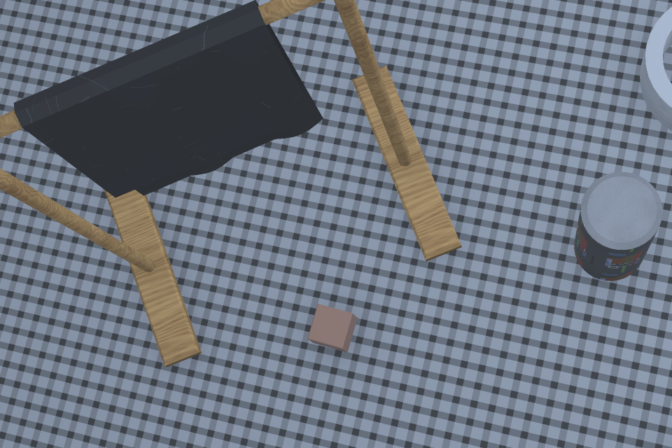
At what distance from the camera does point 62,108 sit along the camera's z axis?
2.068 feet

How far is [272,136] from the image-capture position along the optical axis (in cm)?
84.2

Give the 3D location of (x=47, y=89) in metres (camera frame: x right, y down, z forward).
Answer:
(-0.149, -0.070, 0.634)

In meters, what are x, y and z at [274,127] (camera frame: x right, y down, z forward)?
(-0.038, -0.060, 0.754)

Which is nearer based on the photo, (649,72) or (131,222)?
(649,72)

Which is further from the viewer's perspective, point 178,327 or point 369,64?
point 178,327

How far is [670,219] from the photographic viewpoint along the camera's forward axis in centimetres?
93.5

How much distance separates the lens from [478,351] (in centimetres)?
93.6

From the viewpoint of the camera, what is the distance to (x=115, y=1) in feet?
3.43

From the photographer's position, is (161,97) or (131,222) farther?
(131,222)

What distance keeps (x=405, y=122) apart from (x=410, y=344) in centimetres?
17.5

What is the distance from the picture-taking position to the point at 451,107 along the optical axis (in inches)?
38.58

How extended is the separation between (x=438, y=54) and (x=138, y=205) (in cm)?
27.2

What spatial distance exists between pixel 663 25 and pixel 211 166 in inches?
14.05

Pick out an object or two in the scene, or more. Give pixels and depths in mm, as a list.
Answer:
- can (617, 225): 806 mm

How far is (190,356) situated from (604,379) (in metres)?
0.32

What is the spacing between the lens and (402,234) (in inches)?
37.97

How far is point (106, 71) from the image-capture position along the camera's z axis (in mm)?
628
